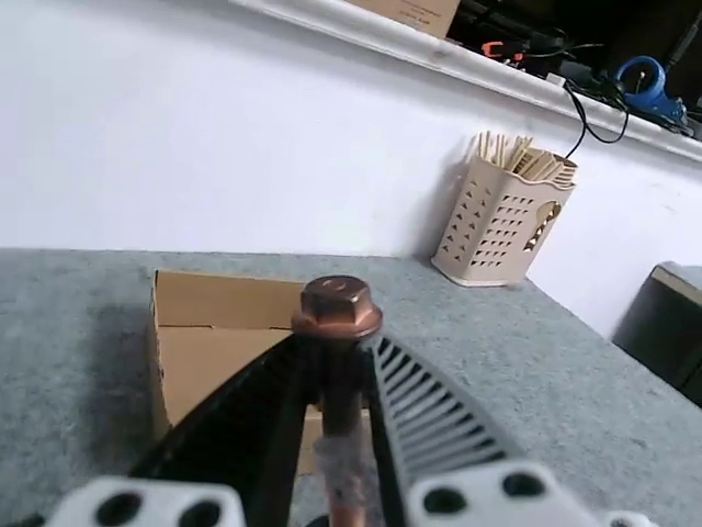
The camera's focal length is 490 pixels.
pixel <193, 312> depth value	39.1 centimeters
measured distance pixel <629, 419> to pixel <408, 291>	26.0 centimeters
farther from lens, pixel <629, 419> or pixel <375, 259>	Pixel <375, 259>
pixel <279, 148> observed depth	49.5 centimeters
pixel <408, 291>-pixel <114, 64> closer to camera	Pixel <114, 64>
